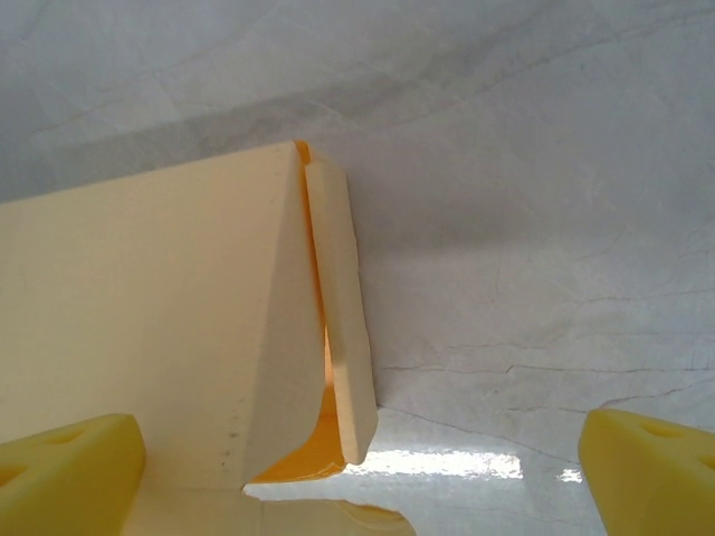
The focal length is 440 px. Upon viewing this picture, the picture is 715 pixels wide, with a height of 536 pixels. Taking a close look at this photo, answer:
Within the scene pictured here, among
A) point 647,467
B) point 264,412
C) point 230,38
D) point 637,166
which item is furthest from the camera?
point 230,38

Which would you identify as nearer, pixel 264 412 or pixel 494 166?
pixel 264 412

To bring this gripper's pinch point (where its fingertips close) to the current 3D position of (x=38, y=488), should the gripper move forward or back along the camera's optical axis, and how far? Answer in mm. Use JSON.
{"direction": "back", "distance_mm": 28}

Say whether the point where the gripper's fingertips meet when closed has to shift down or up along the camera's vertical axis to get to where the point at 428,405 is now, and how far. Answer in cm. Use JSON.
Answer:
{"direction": "down", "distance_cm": 2.0}

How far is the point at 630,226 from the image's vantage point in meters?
0.154

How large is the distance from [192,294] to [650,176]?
0.509 ft

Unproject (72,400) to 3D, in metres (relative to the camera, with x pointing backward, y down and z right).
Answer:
(-0.115, 0.034, -0.074)

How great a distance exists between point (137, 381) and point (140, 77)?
0.149 metres

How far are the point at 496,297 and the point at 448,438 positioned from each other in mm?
61

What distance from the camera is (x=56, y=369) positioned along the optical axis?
122mm

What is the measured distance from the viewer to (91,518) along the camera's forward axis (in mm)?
78

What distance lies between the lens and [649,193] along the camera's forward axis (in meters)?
0.151

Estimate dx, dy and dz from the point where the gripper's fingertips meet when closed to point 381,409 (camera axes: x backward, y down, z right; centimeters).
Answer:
(-9.1, 2.3, 1.1)

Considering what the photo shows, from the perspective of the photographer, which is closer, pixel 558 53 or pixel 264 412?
pixel 264 412

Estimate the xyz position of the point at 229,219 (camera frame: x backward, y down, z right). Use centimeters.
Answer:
(-13.0, -1.5, -3.6)

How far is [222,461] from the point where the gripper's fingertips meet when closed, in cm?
3.0

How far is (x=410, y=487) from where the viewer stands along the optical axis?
184 millimetres

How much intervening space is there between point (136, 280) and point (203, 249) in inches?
0.89

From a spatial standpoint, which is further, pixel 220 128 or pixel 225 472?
pixel 220 128

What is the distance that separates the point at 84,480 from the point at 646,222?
17.6 centimetres

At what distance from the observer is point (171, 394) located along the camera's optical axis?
10.6 centimetres

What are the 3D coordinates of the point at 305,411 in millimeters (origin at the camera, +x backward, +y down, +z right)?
(-125, 41, -13)

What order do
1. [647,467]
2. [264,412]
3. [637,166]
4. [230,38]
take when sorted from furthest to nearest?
1. [230,38]
2. [637,166]
3. [264,412]
4. [647,467]

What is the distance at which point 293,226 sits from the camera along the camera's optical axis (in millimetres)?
130

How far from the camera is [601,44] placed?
0.150m

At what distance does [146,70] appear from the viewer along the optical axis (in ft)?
0.640

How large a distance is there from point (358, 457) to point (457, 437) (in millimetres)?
53
